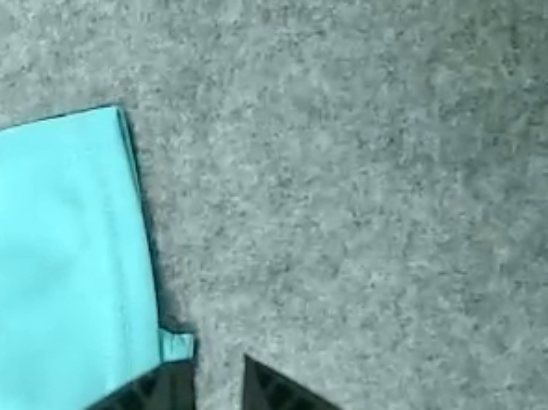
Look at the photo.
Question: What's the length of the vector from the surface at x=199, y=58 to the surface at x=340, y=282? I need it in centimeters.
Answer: 8.2

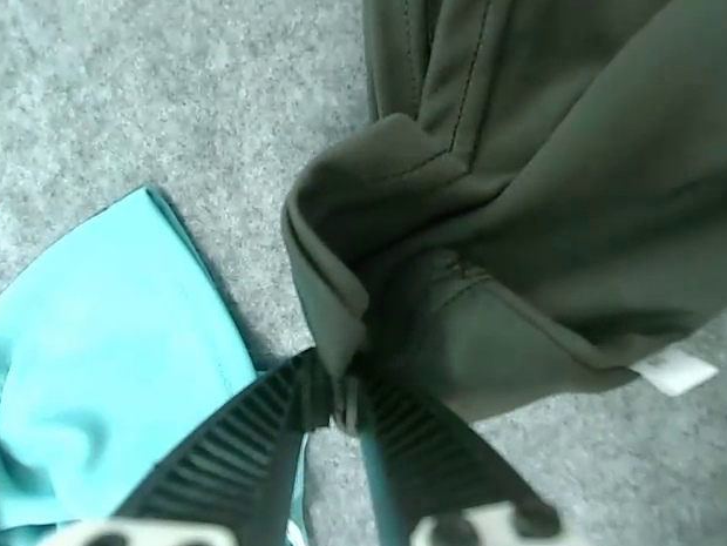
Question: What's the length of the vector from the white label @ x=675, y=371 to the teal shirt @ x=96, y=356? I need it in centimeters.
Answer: 18.9

